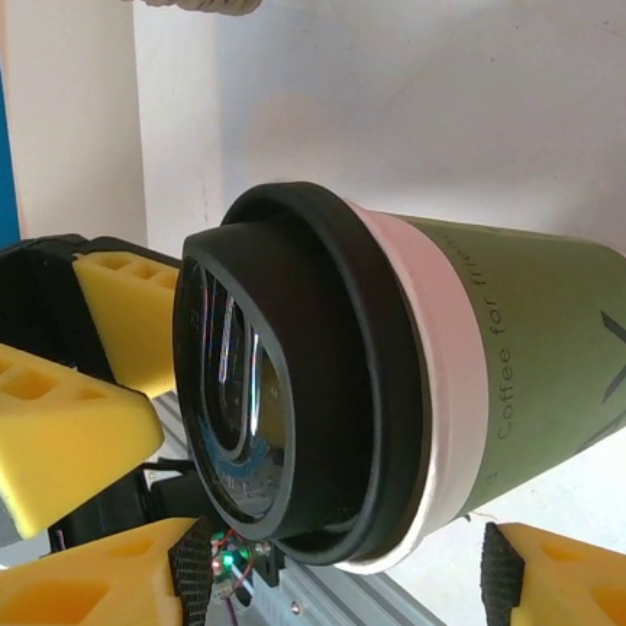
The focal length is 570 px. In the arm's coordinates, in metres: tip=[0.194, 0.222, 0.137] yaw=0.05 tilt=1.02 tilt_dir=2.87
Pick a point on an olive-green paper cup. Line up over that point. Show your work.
Olive-green paper cup: pixel (531, 360)
Going straight down, the gripper lands at: (414, 523)
Offset right in the picture ≈ -0.003 m
Offset up in the picture ≈ 0.026 m
Picture right, in the arm's axes = (cos(yaw), sin(yaw)) = (cos(0.05), sin(0.05)) = (0.999, 0.050)
Picture up, in the arm's axes = (-sin(yaw), cos(yaw)) = (-0.050, 0.999)
Move = offset right * picture right + offset up * picture up = -0.003 * (0.999, 0.050) + 0.026 * (-0.050, 0.999) = (-0.004, 0.026) m
Target = tip + move = (0.194, 0.222) + (-0.004, 0.026) = (0.190, 0.248) m
Length of the move = sqrt((-0.004)^2 + 0.026^2) = 0.026 m
Already lined up (within 0.02 m)? 0.026 >= 0.02, so no
